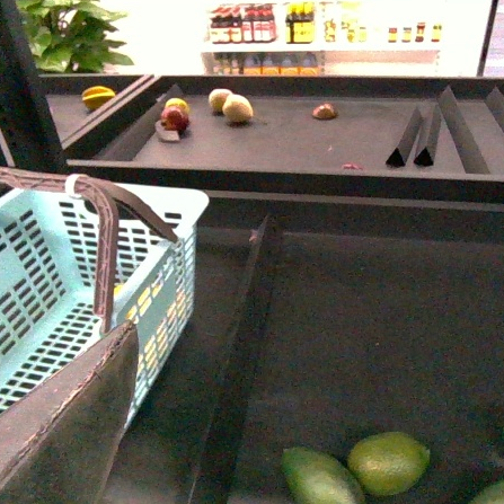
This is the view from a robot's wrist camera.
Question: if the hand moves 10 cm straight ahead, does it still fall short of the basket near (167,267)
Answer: Yes.

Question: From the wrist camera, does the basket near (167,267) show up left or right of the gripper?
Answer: left

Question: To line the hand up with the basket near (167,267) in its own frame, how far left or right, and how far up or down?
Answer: 14.4 cm to the left, 21.5 cm down.

